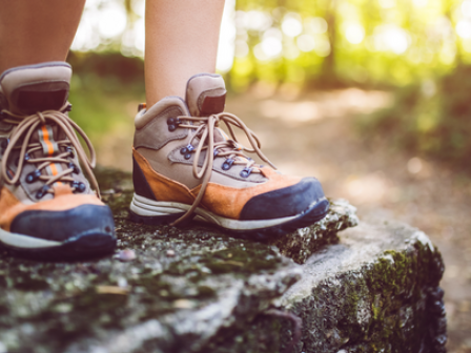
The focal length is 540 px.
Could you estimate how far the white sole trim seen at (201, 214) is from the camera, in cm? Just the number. 71.5
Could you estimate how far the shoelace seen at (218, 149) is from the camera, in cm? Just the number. 70.7
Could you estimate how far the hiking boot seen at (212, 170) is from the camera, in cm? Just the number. 68.9
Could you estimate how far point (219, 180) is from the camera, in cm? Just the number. 68.2
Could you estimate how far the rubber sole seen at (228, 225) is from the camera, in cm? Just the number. 67.9
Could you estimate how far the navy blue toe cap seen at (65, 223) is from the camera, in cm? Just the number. 57.4
